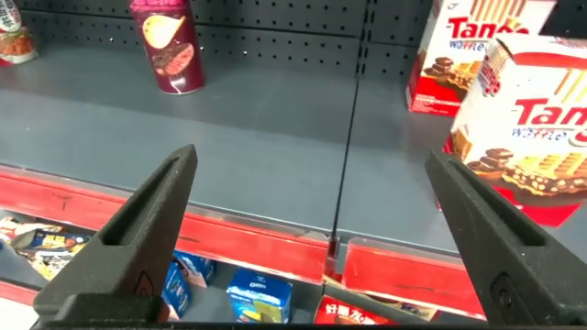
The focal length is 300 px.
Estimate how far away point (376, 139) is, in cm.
33.6
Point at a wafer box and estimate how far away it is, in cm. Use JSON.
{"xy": [532, 128], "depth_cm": 19.4}
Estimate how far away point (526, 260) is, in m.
0.07
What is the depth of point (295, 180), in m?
0.29
